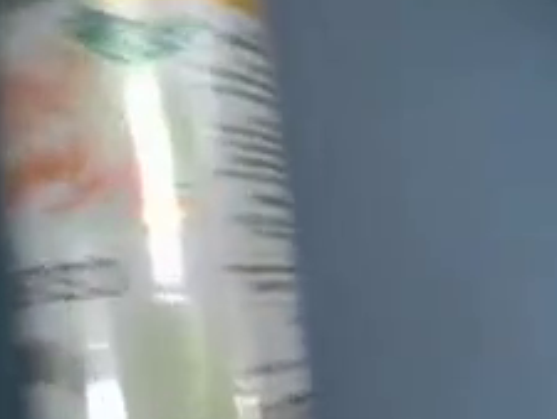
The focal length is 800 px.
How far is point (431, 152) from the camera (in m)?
0.21
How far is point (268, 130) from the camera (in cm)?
16.3
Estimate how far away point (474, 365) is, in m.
0.21
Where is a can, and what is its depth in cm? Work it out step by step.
Position in the image: (127, 33)
Edges: (11, 234), (291, 202)
Size in the image = sqrt((291 - 11)^2 + (234 - 202)^2) = 282 px
Real size ≈ 5.4 cm
Depth = focal length * real size / size in the image = 800 * 5.4 / 282 = 15.3 cm
